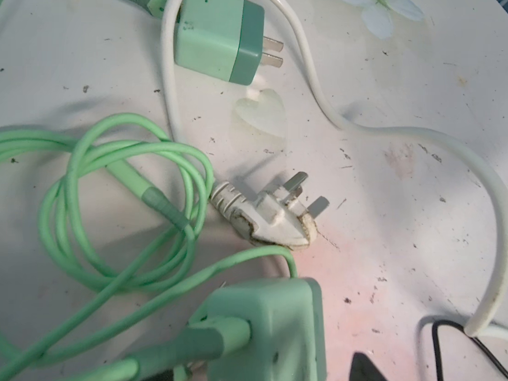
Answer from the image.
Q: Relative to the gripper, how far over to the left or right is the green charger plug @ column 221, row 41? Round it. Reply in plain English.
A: For the green charger plug @ column 221, row 41: 0.02 metres to the left.
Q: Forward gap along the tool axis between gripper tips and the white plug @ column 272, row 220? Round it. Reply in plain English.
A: 0.06 metres.
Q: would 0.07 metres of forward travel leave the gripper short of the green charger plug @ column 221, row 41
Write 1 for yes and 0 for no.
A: 1
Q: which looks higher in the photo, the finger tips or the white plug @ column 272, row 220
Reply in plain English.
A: In the photo, the white plug @ column 272, row 220 appears higher than the finger tips.
